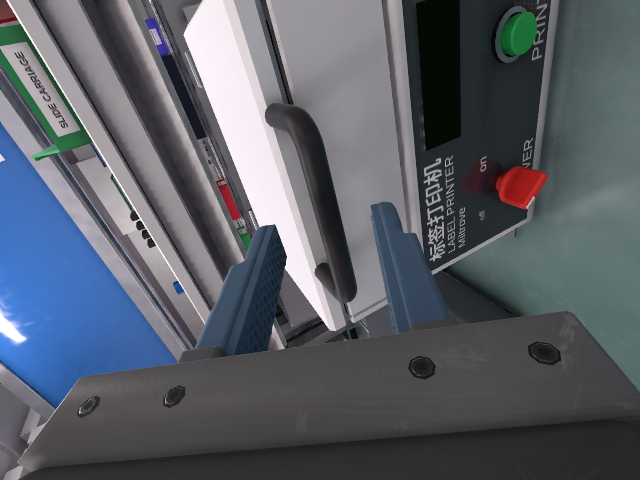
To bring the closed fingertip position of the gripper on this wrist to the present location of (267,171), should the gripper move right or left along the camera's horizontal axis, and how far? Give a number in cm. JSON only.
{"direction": "left", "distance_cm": 3.6}

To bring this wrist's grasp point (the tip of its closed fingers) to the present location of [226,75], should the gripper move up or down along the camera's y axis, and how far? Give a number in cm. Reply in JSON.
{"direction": "up", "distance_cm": 9.4}

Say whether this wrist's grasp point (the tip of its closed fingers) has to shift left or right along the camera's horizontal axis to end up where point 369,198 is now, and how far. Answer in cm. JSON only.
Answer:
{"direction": "right", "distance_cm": 2.9}

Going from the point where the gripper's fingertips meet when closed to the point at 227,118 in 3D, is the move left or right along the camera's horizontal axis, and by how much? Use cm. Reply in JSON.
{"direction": "left", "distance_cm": 7.6}

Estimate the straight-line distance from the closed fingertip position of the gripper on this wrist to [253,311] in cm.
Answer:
6.1

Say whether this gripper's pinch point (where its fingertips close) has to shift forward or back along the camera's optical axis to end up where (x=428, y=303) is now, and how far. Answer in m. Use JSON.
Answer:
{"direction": "back", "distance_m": 0.067}

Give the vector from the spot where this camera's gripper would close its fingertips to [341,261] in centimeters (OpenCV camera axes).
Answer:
(0.8, 1.5, 0.7)

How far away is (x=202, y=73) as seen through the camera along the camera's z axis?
270 mm

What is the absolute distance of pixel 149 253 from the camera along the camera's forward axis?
8.660 metres

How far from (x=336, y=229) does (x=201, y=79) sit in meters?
0.227

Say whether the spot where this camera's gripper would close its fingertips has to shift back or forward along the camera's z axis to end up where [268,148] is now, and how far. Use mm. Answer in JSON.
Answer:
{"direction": "forward", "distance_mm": 20}

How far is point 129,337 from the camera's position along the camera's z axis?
30.56 inches

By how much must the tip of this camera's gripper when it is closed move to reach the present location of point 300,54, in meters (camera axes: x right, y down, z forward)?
(-0.012, -0.085, 0.000)

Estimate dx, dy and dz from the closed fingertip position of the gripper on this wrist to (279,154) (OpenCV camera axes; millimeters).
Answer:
(-25, -41, 16)

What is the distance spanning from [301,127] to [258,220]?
9.20 inches

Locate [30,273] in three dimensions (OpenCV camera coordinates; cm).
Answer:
(-57.2, 6.6, 63.7)

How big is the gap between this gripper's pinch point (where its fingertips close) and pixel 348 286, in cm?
3.5

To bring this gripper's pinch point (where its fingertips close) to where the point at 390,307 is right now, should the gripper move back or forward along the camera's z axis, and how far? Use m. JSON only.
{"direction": "back", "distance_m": 0.056}

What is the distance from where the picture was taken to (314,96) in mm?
165

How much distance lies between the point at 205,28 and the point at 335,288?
17.0cm
